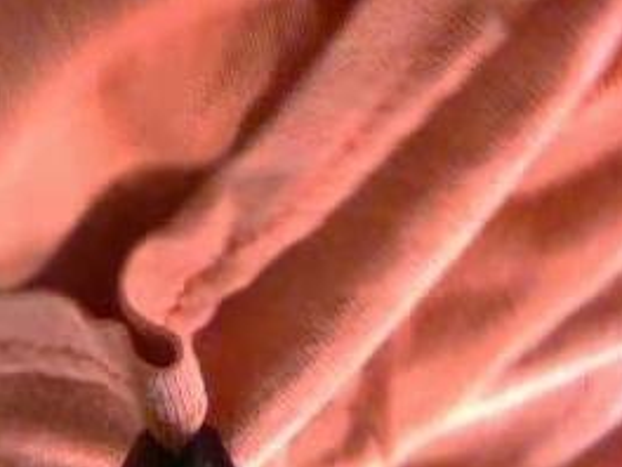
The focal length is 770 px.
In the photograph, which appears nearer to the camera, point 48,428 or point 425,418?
point 48,428

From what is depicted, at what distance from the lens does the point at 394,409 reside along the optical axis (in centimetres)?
14.3

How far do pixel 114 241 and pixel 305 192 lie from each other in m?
0.03

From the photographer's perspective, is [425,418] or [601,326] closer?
[425,418]

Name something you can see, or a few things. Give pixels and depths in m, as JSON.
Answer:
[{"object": "T-shirt", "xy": [208, 194], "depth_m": 0.106}]

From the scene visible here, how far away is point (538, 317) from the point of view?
15.3cm

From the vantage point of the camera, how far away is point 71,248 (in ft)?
0.34

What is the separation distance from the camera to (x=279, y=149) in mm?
106

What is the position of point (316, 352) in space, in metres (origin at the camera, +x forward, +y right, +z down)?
(0.118, 0.000, 0.018)

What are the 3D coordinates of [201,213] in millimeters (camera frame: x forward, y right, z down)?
(107, -16, -3)

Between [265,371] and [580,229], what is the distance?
68mm

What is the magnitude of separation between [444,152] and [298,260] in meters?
0.03

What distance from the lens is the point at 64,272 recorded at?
0.342ft

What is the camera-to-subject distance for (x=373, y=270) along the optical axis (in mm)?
117

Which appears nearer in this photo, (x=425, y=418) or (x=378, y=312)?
(x=378, y=312)

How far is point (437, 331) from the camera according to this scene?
0.476 feet

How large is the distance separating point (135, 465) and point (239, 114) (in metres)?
0.05

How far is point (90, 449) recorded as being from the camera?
0.12 metres
